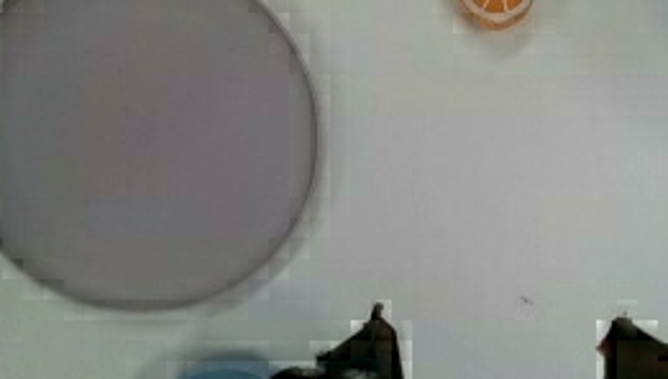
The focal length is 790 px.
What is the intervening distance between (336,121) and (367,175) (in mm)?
43

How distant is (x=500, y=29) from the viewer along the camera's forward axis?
54.6 centimetres

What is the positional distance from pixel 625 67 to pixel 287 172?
0.24 m

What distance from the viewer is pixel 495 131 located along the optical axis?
54.3 centimetres

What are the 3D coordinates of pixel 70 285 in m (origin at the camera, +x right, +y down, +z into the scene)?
(-0.175, 0.064, 0.530)

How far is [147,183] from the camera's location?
53.2cm

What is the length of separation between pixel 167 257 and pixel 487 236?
0.713ft

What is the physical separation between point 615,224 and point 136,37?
34.7 cm

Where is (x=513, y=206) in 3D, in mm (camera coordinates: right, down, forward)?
(123, 11, 540)

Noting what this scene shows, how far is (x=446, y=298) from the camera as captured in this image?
0.54 metres

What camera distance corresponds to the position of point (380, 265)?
53.8 centimetres

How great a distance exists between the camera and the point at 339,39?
0.55 meters

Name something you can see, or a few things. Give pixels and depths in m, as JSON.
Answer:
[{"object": "plate", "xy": [136, 126], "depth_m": 0.532}]

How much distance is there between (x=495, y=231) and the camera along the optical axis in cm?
53.9

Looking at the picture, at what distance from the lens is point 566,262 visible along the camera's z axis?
1.762ft
